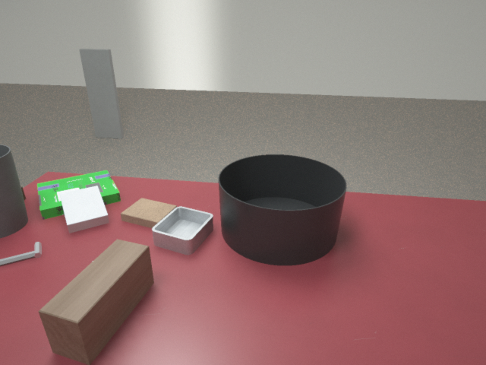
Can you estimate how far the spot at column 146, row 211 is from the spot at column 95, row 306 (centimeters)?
23.3 cm

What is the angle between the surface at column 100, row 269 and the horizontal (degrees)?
0°

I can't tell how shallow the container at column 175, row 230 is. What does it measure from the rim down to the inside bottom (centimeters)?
2.1 cm

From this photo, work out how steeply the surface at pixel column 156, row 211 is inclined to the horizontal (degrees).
0°

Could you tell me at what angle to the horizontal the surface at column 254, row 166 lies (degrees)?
88°

